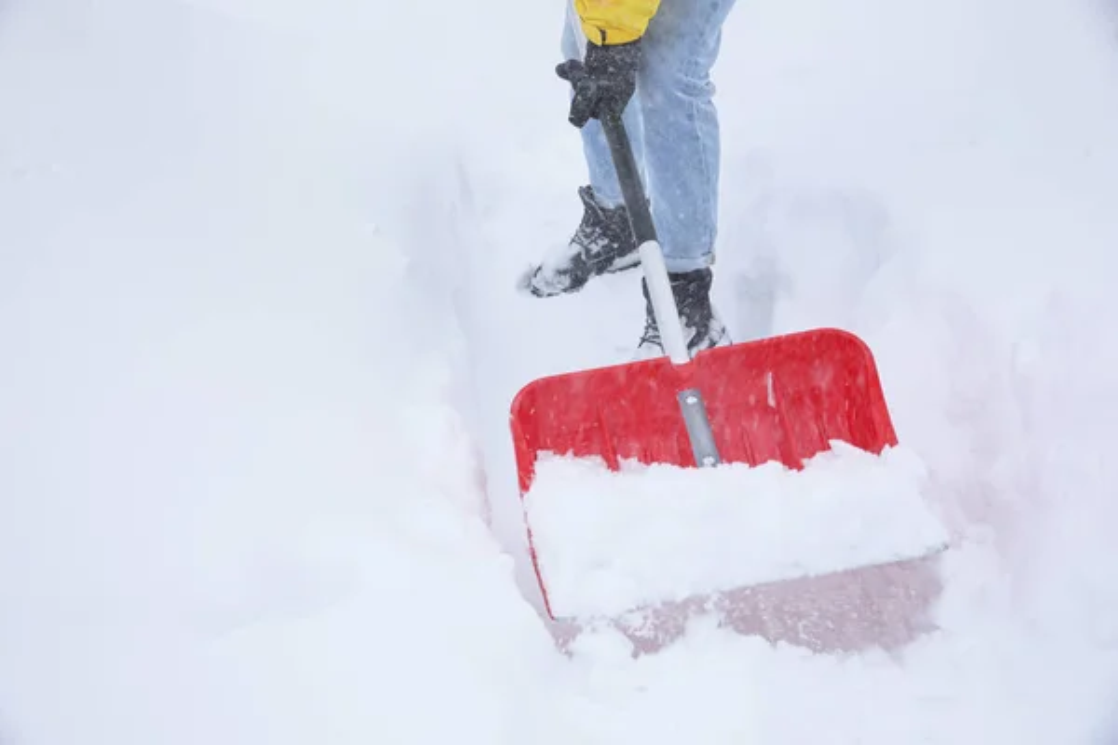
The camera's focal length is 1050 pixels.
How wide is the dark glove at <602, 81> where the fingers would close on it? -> 0.09 m
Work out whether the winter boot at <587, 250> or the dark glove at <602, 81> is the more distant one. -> The winter boot
